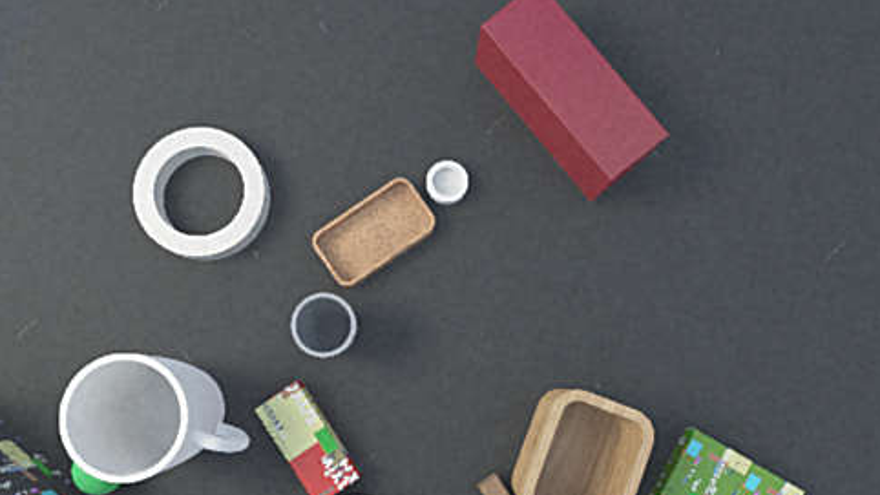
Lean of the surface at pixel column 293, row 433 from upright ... 90°
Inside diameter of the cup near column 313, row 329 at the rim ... 43 mm
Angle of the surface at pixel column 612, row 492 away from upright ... 0°
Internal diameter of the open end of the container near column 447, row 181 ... 25 mm
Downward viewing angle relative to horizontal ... 80°
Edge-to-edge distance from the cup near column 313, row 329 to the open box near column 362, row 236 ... 17 mm
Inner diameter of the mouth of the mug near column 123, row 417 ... 79 mm
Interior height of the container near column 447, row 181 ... 12 mm
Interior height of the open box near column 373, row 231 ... 15 mm
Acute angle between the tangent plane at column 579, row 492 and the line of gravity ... 90°
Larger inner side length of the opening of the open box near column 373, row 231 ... 91 mm
